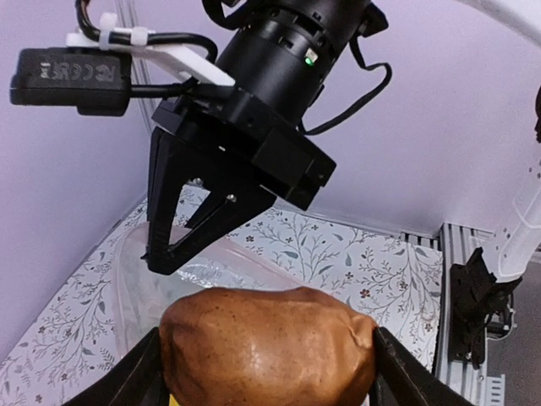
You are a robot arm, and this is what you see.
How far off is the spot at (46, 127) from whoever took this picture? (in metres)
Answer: Approximately 0.428m.
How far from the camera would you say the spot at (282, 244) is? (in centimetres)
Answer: Approximately 56.4cm.
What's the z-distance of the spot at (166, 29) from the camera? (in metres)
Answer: Approximately 0.523m.
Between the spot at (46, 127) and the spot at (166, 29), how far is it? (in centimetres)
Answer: Approximately 32.2cm.
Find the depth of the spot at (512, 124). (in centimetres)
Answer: Approximately 37.9cm.
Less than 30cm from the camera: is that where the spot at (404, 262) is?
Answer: No.
